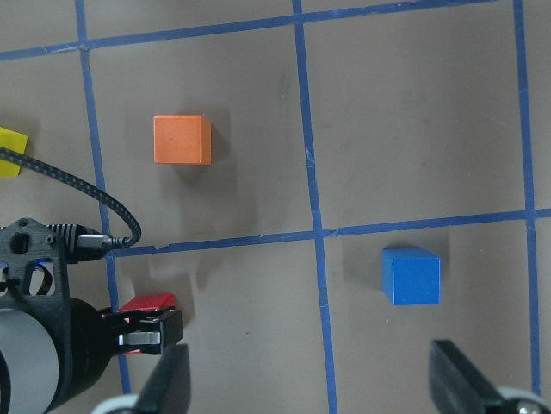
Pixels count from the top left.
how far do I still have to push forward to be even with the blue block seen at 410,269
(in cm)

approx. 24.5 cm

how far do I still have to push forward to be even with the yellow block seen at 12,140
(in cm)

approx. 28.6 cm

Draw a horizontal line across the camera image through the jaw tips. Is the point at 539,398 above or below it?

below

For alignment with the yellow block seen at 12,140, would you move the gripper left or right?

left

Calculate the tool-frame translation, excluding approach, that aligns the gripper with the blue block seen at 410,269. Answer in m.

0.122 m right, 0.033 m down

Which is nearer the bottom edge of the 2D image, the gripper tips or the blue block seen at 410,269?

the gripper tips

